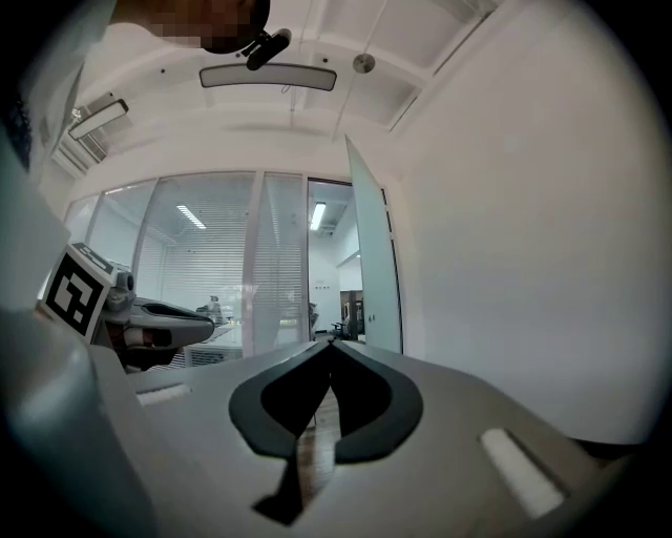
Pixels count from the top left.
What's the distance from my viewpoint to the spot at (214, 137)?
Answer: 1155 millimeters
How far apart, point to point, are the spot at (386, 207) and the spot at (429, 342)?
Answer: 1397 millimeters
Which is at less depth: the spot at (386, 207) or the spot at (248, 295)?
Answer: The spot at (248, 295)
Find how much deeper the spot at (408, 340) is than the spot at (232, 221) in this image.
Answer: 210 millimeters
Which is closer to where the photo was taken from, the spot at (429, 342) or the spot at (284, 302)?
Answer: The spot at (284, 302)
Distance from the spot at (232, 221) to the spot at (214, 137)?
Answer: 1114 millimeters
